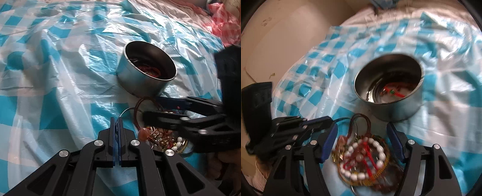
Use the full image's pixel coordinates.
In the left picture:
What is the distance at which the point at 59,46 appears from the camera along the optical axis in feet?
0.592

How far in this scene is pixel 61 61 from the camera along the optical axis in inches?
6.44

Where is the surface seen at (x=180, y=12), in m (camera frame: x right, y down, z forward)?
(0.465, -0.621, 0.562)

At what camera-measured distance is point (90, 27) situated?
0.239m

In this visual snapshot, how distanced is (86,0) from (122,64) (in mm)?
477

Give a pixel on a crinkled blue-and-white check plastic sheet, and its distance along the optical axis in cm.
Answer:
(42,75), 14.5 cm

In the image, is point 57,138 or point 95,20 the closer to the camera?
point 57,138

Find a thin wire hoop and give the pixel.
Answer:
(125,110)

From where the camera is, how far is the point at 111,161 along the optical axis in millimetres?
67

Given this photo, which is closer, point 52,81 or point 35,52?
point 52,81

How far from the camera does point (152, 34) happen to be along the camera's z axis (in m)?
0.293

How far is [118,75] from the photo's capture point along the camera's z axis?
183mm

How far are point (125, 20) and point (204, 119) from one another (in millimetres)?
370

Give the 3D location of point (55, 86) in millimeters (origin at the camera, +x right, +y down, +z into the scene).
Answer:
(-77, -13, 117)

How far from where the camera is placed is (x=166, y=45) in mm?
278

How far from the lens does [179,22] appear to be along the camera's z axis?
0.454 meters

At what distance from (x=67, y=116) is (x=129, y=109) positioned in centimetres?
9.0

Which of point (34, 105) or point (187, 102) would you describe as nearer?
point (34, 105)

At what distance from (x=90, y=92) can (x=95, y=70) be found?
4.2 cm
